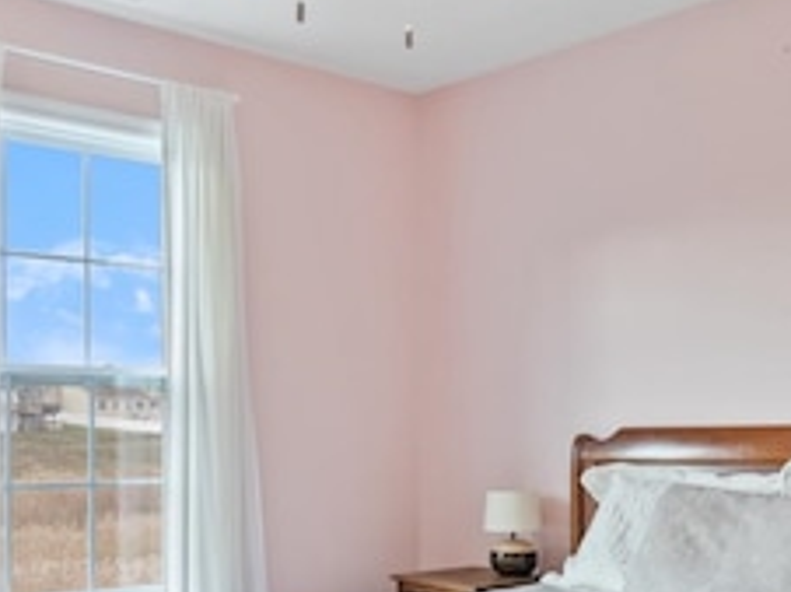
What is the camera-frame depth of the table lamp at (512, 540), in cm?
403.9
